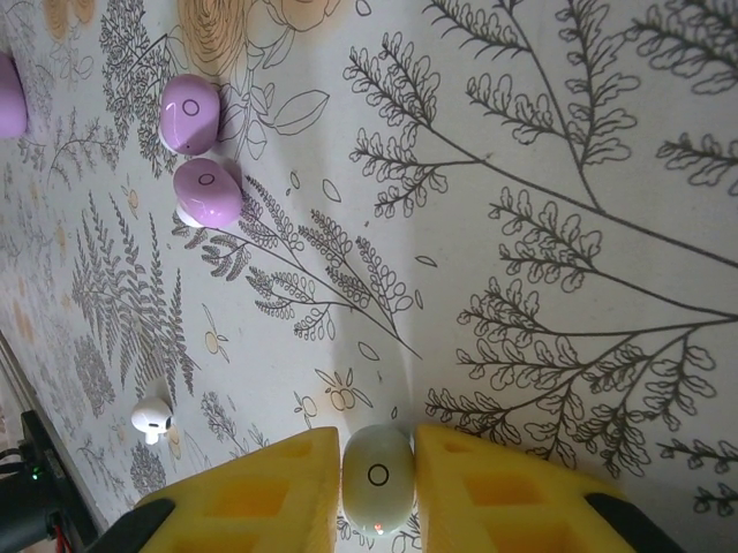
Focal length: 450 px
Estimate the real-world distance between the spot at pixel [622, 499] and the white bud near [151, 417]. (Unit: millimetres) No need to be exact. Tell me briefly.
Around 177 mm, point to point.
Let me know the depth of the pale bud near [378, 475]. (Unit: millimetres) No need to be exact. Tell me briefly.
89 mm.
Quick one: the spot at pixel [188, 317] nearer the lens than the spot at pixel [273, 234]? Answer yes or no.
no
